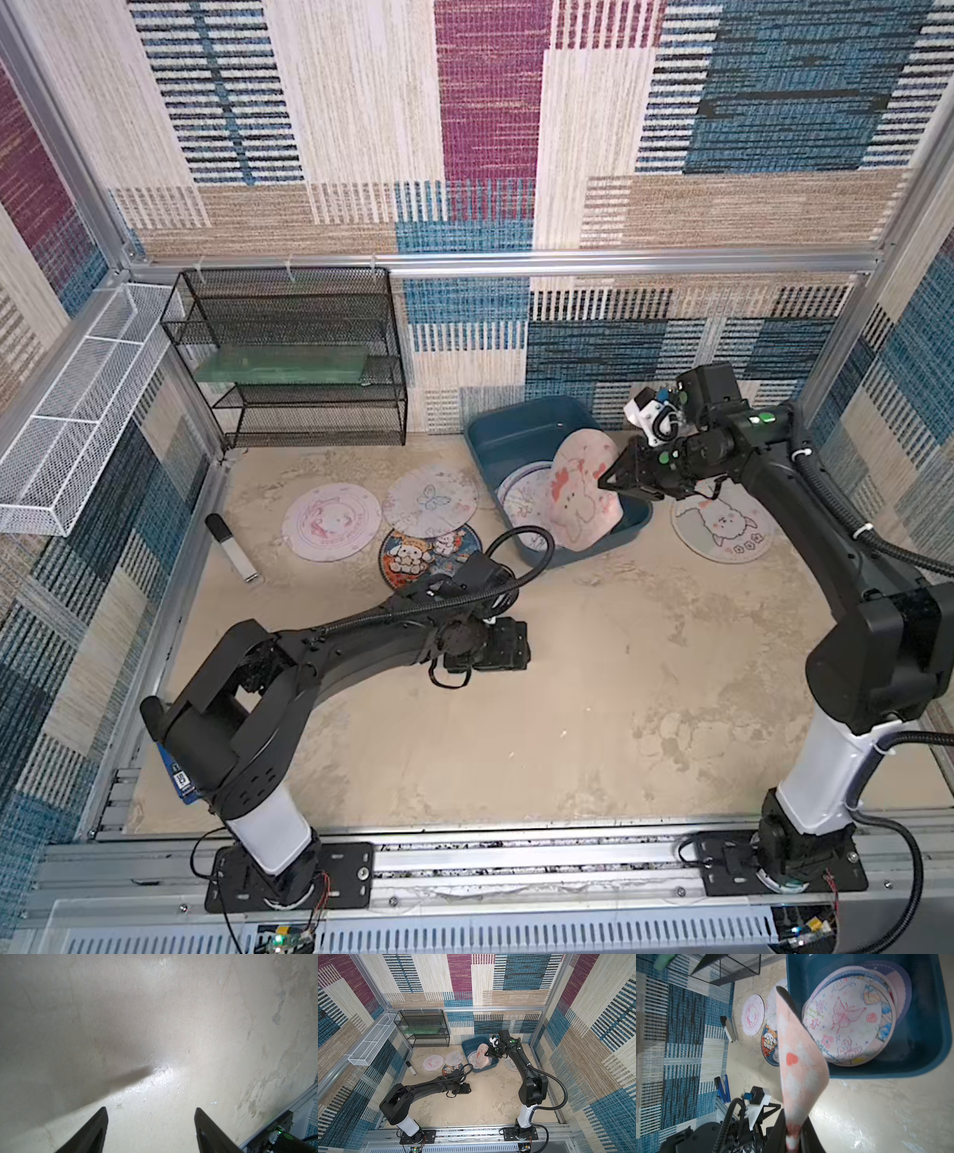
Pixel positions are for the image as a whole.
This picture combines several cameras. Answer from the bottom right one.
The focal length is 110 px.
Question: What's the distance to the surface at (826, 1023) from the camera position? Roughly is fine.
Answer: 27 cm

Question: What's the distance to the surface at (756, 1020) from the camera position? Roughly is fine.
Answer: 51 cm

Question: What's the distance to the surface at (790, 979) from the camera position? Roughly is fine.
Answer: 30 cm

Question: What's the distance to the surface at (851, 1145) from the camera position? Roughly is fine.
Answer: 27 cm

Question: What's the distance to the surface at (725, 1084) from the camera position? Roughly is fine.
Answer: 66 cm

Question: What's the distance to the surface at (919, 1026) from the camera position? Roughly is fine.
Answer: 20 cm

